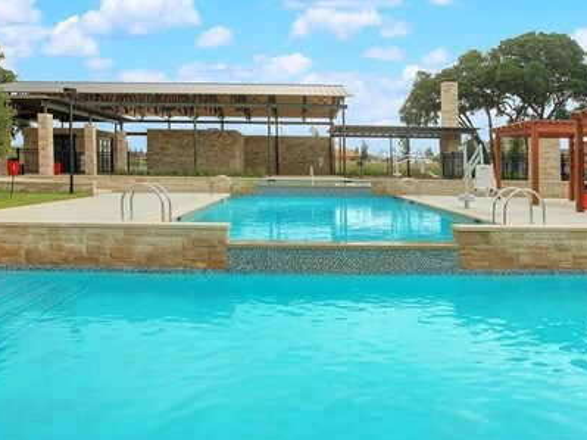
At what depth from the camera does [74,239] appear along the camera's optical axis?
10.4 metres

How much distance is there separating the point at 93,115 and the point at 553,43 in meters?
29.9

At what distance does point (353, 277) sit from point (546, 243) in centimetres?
285

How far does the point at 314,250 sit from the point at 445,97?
89.4 ft

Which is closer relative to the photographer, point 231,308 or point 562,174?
point 231,308

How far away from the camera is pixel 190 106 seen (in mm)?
31138

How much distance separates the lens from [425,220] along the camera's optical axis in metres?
16.0

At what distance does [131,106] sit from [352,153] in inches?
1039

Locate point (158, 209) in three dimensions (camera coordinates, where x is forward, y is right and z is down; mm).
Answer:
(15745, -2994, -230)

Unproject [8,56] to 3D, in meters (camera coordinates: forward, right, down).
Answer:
(40.79, -16.08, -9.26)

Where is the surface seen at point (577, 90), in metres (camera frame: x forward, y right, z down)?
(43.97, 18.69, -8.55)

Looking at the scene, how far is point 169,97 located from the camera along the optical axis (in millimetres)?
32579

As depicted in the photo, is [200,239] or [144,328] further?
[200,239]

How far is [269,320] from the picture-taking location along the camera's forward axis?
745cm

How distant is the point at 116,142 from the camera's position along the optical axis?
36.5 meters

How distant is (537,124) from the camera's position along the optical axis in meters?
18.5

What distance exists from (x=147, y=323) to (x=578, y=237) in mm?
6145

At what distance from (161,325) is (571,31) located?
150 feet

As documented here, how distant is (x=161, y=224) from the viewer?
33.3ft

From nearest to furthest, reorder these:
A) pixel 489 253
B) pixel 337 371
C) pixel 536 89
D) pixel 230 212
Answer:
1. pixel 337 371
2. pixel 489 253
3. pixel 230 212
4. pixel 536 89

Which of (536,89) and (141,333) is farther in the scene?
(536,89)

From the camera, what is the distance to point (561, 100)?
45738 millimetres

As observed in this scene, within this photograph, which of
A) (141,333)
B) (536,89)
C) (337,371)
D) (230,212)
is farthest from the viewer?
(536,89)
